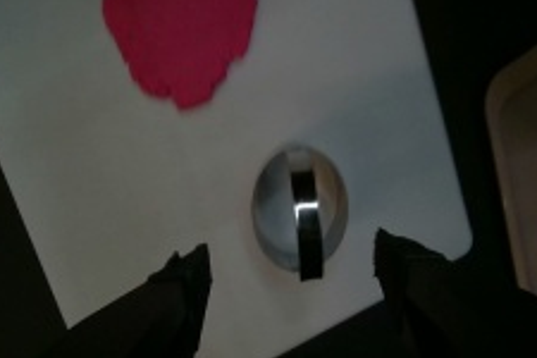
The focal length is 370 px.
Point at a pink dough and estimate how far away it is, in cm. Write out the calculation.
Location: (180, 1)
Edges: (103, 0), (253, 15)
Size in the image = √((253 - 103)² + (15 - 0)²) = 151 px
Real size ≈ 9.0 cm
Distance from the camera = focal length × real size / size in the image = 370 × 9.0 / 151 = 22.1 cm
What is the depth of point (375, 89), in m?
0.239
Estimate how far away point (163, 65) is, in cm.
22.9
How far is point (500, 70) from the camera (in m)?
0.243
